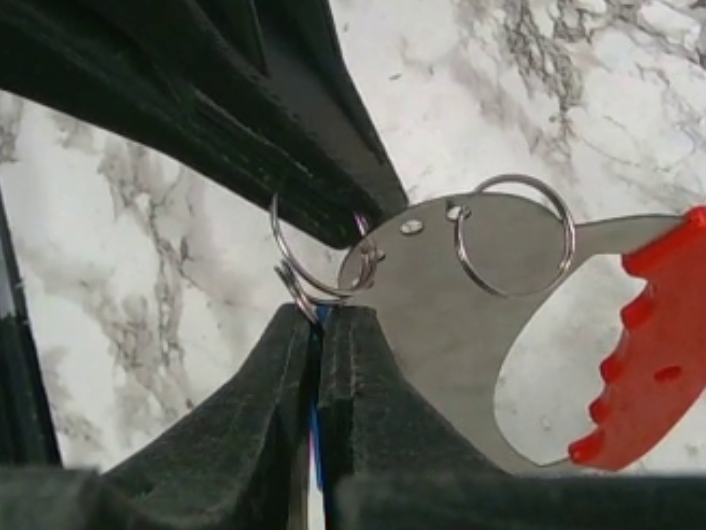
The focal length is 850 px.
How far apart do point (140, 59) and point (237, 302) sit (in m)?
0.28

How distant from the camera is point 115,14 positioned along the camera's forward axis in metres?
0.12

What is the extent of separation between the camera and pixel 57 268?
1.586 ft

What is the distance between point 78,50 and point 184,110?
1.8cm

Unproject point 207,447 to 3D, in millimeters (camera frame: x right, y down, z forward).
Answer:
(-14, 18, 85)

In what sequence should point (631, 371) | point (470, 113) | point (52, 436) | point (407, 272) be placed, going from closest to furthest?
point (407, 272), point (631, 371), point (470, 113), point (52, 436)

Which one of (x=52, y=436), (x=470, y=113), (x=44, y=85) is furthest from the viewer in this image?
(x=52, y=436)

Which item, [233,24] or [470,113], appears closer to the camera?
[233,24]

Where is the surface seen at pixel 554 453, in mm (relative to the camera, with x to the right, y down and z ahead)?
(72, 67, 307)

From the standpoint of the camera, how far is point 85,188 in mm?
505

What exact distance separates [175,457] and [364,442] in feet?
0.06

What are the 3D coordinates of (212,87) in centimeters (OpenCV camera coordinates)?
(-2.2, -2.8, 13.3)

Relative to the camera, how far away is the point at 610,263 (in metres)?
0.33

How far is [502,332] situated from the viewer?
18.4 cm

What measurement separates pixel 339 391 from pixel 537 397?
0.23 m

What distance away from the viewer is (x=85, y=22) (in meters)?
0.13

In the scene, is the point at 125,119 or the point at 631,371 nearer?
the point at 125,119

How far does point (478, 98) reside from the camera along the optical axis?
39.4 centimetres

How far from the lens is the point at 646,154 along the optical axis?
34.1cm

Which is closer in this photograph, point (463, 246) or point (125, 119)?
point (125, 119)

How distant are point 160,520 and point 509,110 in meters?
0.36

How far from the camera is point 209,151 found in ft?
0.46

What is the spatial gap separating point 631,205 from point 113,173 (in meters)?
0.30
